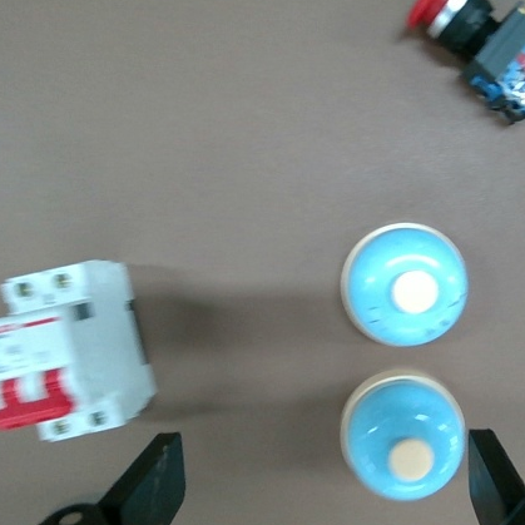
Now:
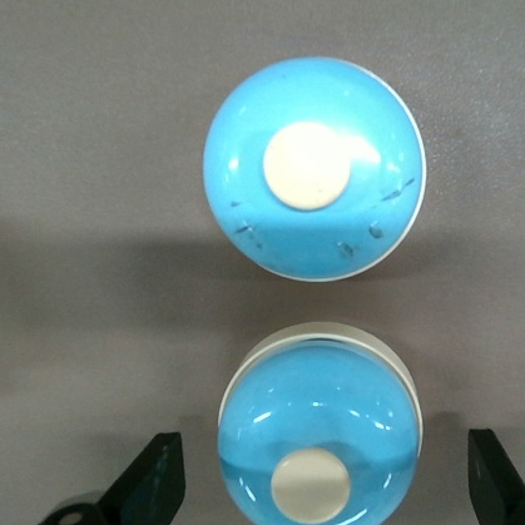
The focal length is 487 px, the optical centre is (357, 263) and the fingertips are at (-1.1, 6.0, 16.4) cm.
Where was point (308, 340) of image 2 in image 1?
[400, 380]
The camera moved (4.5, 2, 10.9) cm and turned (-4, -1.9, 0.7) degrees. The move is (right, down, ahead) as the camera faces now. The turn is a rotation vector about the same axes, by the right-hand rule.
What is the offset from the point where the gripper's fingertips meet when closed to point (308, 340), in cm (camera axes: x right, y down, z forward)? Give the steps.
In image 1: (400, 380)
Lens distortion: small
Corrected for the turn = (400, 380) rotated by (4, 1.9, -0.7) degrees = (417, 344)
Disparity in x = 417 - 308 = 109 px
Pixels from centre = 417 - 357 = 60 px
Depth = (focal length * move right - pixels from centre * move ahead) / disparity = (487 * 4.5 - 60 * 10.9) / 109 = (2191.5 - 654) / 109 = 1537.5 / 109 = 14.1 cm
Right of the camera = (x - centre x) * depth / focal length = (308 - 357) * 14.1 / 487 = -1.4 cm
Down from the camera = (y - centre y) * depth / focal length = (340 - 263) * 14.1 / 487 = 2.2 cm
Offset = (right, down, depth) - fingertips = (-1.4, 2.2, 14.1) - (-1.1, 6.0, 16.4) = (-0.3, -3.8, -2.3) cm
Would the fingertips close on that exact spot? no
